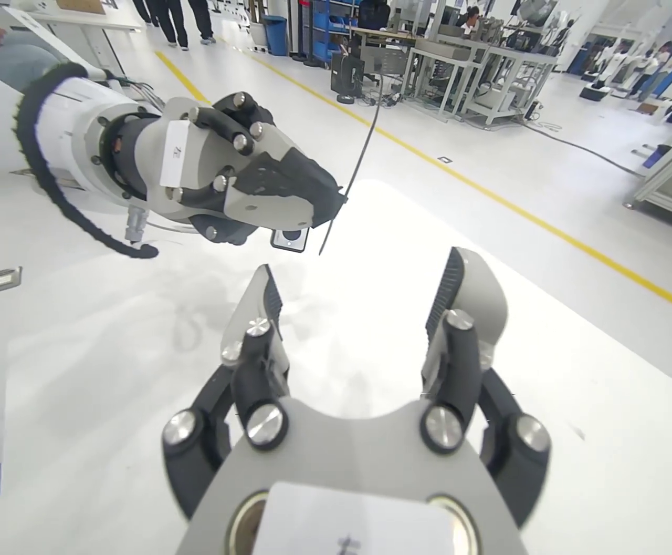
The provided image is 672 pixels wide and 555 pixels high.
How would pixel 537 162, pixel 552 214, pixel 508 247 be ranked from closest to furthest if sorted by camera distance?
1. pixel 508 247
2. pixel 552 214
3. pixel 537 162

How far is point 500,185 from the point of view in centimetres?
218.3

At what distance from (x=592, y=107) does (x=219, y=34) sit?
745.8 centimetres

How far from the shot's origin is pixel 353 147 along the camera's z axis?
2330 millimetres

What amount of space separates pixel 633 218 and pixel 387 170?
2247mm

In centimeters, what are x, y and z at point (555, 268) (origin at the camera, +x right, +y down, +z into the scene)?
(129.5, 5.7, 152.0)

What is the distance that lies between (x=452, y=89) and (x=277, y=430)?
439.2 cm

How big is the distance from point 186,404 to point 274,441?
9.69 inches

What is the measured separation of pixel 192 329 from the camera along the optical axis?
0.274 metres

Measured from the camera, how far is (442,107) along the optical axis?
3.240 meters

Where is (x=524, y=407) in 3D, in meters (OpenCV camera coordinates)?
(0.195, 0.171, 0.270)

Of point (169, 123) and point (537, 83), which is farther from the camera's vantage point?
point (537, 83)

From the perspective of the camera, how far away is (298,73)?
3827 millimetres

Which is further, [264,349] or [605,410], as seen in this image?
[605,410]

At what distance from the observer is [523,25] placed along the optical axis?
281.3 centimetres

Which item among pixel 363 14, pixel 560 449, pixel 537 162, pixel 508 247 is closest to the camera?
pixel 560 449

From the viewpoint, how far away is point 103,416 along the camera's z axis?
211 mm

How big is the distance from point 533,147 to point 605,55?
13.438 feet

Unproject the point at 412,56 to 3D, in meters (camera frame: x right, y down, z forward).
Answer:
(0.809, -2.924, 3.368)

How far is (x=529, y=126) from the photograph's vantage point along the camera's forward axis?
139.63 inches

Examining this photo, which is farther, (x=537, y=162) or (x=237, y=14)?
(x=237, y=14)

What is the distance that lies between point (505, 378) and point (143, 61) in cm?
494.2

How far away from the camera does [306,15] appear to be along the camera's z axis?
3.946 metres
